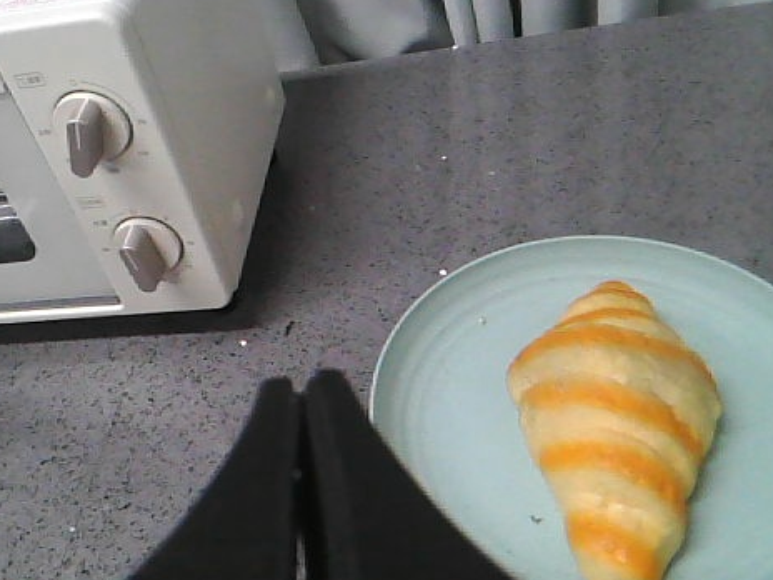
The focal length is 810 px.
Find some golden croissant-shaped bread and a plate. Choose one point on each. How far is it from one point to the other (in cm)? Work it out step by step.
Golden croissant-shaped bread: pixel (618, 402), depth ≈ 32.4 cm
Plate: pixel (440, 405), depth ≈ 39.2 cm
Offset across the image ≈ 6.2 cm
Depth offset = 39.2 - 32.4 = 6.8 cm
Straight-line distance = √(offset across the image² + depth offset²) = √(6.2² + 6.8²) = 9.2 cm
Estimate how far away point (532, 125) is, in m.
0.559
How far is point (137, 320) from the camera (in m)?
0.496
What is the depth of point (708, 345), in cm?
38.4
